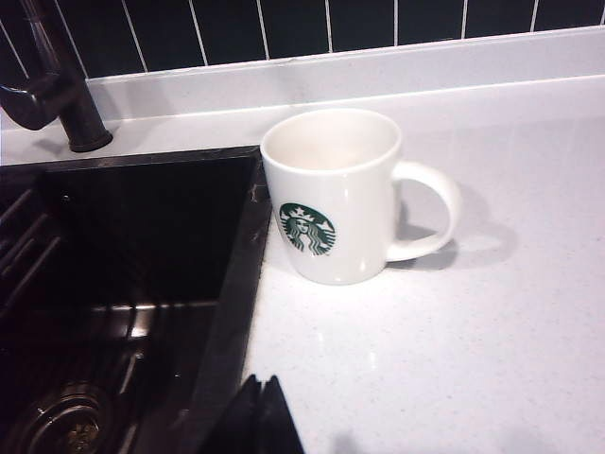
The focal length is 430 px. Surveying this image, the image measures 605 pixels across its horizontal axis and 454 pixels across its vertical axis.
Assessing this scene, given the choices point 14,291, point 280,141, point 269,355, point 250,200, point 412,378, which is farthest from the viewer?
point 14,291

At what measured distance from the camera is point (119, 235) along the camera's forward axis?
0.50 metres

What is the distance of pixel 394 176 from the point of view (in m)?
0.25

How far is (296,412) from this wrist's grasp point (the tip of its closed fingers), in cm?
13.7

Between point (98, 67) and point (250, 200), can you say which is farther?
point (98, 67)

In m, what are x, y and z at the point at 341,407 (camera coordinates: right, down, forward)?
(0.017, 0.092, 0.219)

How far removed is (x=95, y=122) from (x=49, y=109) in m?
0.07

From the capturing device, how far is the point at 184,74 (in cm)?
53.0

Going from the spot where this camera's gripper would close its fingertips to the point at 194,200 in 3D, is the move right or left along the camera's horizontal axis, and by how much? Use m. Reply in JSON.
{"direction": "left", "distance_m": 0.116}

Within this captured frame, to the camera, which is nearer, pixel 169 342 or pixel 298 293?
pixel 298 293

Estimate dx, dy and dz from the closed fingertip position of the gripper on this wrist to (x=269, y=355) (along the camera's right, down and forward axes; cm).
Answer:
(-1.3, 3.8, 15.3)

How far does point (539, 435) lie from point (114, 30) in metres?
0.57

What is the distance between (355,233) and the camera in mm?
256

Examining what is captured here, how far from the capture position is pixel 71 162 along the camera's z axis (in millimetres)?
471

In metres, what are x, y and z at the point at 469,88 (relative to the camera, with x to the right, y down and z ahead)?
(0.197, -0.167, 0.526)

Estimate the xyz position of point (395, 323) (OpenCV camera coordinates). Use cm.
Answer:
(5.2, 5.9, 25.7)

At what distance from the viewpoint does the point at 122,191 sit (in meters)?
0.47

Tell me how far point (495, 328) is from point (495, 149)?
0.22 m

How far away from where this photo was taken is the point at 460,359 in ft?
0.77

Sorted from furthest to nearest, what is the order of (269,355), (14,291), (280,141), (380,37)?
(380,37) > (14,291) > (280,141) > (269,355)

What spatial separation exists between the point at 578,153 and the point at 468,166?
0.319 feet

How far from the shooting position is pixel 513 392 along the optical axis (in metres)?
0.22

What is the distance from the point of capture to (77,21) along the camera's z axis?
509 millimetres

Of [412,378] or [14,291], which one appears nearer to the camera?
[412,378]

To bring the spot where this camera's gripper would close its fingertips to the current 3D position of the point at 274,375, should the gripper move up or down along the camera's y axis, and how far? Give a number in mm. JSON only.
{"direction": "down", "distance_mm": 45}

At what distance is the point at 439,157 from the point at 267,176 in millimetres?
211

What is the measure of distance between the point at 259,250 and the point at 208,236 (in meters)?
0.20
